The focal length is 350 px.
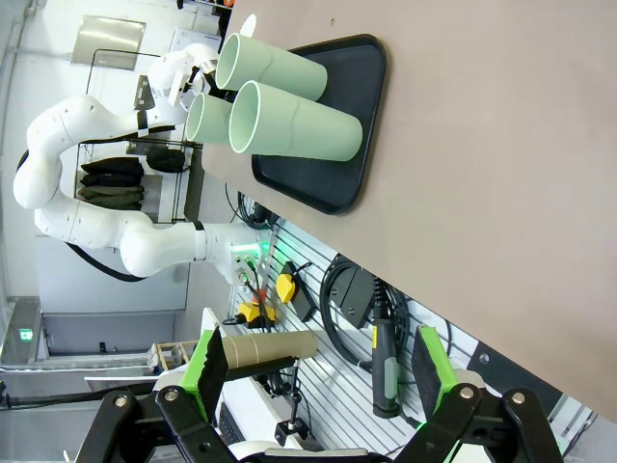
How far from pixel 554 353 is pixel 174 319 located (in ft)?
16.74

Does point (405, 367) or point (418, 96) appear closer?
point (418, 96)

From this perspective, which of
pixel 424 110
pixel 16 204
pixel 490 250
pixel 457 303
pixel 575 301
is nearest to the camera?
pixel 575 301

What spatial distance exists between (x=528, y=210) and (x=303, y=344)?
594mm

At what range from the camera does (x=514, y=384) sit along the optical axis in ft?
1.26

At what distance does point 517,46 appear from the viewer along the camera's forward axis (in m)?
0.26

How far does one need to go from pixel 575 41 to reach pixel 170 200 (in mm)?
4367

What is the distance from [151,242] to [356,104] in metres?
0.62

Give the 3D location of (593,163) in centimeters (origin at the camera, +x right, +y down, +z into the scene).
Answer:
(23.7, -6.5, 21.7)

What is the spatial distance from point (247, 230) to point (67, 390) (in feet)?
10.43

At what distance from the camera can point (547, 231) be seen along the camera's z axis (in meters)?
0.26

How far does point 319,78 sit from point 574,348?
0.50 meters

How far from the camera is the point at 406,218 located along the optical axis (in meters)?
0.40

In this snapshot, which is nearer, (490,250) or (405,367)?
(490,250)

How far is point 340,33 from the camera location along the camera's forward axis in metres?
0.49

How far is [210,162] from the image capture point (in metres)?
0.98

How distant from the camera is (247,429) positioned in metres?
0.97

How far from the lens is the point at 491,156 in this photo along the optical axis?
30.3 cm

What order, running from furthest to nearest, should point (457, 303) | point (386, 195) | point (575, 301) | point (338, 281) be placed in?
point (338, 281)
point (386, 195)
point (457, 303)
point (575, 301)

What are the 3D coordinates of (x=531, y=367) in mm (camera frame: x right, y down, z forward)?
(205, 117, 261)

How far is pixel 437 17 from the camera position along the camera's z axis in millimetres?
339

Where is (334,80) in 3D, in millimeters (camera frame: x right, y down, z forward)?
(39, -250, 506)
